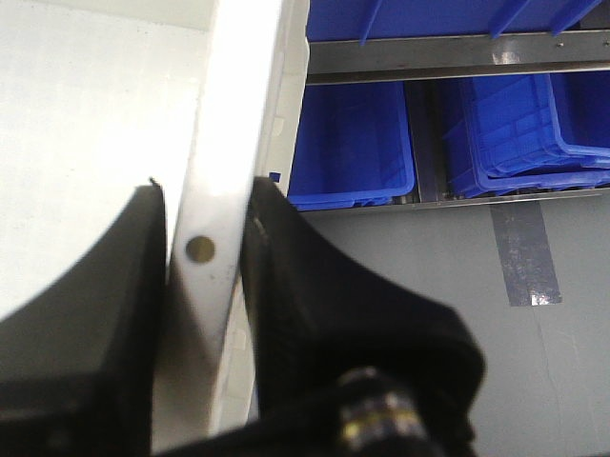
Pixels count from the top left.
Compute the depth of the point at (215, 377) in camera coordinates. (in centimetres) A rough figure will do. Approx. 11 centimetres.
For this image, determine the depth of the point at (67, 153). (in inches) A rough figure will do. Approx. 12 inches.
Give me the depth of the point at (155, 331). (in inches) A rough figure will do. Approx. 4 inches.
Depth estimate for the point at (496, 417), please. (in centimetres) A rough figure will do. Approx. 104 centimetres.
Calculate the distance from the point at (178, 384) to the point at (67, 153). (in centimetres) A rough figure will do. Approx. 24 centimetres.
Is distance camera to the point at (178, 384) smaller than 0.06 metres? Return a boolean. False
